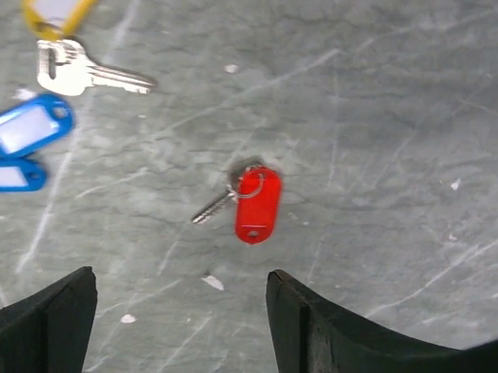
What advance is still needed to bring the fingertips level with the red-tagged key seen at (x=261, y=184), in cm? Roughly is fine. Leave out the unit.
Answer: 6
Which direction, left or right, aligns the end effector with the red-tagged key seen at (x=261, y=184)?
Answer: right
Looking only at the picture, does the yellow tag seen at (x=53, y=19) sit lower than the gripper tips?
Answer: no
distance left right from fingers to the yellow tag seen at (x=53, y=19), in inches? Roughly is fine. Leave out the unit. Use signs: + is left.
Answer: 2
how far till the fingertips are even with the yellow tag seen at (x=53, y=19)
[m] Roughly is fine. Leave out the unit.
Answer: 0.09
